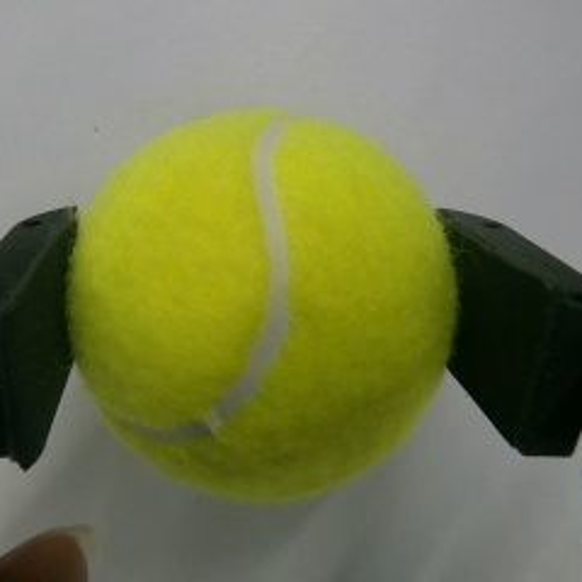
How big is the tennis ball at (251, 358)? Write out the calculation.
Actual span ≈ 6.8 cm
Edges: (228, 497), (292, 114)
Span in pixels = sqrt((292 - 228)^2 + (497 - 114)^2) = 388 px
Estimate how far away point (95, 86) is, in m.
0.148
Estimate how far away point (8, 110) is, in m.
0.145
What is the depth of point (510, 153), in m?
0.151
